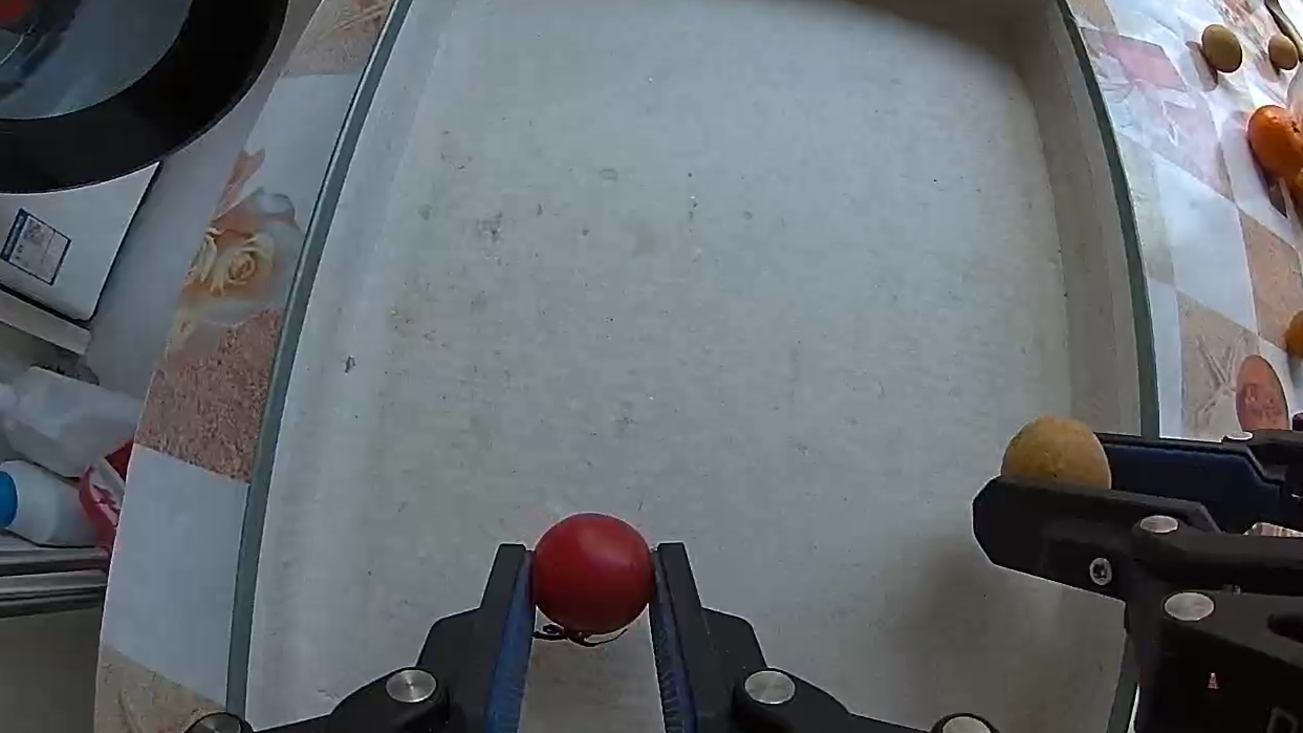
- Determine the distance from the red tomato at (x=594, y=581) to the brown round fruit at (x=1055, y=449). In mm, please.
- 97 millimetres
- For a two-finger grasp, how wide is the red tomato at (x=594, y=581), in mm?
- 21 millimetres
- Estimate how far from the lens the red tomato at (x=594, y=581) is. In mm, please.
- 105 millimetres
